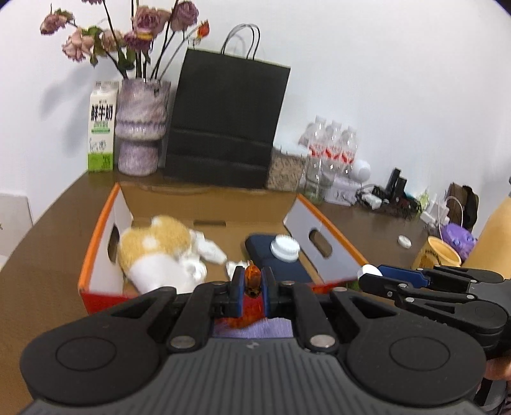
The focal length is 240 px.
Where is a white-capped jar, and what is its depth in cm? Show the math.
Position in the image: (285, 248)
Opposite edges: (270, 245), (299, 251)
Size in pixels = √((299 - 270)² + (251 - 245)²) = 30 px
True size ≈ 4.2 cm
Distance = focal length × true size / size in pixels = 240 × 4.2 / 30 = 33.6 cm
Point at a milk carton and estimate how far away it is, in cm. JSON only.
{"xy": [101, 127], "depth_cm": 47.5}
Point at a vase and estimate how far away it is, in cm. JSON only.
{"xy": [140, 127], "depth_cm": 47.9}
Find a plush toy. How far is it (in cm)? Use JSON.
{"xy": [156, 245], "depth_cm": 25.7}
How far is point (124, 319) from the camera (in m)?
0.064
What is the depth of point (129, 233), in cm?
25.4
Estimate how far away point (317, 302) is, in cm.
8.2
